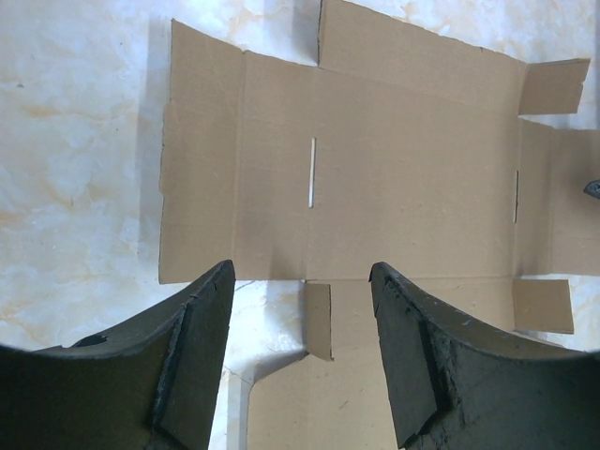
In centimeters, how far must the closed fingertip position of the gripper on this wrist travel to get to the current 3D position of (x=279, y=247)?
14.9

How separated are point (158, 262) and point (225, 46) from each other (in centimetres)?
17.0

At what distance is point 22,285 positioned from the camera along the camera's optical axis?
0.228 meters

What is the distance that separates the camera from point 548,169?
1.425ft

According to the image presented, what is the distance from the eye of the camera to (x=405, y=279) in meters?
0.125

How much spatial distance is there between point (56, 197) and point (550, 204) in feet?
1.638

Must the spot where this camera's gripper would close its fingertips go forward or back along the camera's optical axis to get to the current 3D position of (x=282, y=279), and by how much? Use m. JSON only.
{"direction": "forward", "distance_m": 0.149}

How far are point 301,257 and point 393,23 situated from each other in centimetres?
23.5

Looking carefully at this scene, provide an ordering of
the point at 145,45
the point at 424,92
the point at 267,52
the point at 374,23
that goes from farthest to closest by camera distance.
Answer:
the point at 424,92
the point at 374,23
the point at 267,52
the point at 145,45

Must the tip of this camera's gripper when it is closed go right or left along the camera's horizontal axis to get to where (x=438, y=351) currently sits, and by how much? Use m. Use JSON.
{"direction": "right", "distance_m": 0.028}

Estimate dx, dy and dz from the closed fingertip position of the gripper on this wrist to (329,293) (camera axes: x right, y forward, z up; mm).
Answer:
(19, 145, -36)

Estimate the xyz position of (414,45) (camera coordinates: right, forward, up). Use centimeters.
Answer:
(10.6, 35.2, 17.4)

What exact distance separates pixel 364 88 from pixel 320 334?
0.715 feet

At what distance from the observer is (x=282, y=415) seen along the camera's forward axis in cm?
29.6

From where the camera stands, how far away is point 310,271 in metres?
0.308

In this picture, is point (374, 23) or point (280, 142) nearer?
point (280, 142)

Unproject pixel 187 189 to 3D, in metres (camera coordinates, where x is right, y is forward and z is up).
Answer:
(-0.086, 0.267, 0.026)

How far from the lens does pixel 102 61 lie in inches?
9.66

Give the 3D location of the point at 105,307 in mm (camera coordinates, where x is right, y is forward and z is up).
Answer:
(-136, 247, -56)

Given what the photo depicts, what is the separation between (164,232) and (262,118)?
116mm

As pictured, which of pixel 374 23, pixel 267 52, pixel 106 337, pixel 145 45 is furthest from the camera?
pixel 374 23

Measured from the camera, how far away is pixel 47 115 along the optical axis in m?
0.233

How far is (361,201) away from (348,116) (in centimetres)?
7.5

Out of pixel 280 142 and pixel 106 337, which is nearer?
pixel 106 337

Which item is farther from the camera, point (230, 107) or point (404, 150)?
point (404, 150)

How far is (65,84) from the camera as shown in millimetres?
237

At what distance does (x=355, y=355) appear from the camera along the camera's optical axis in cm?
32.4
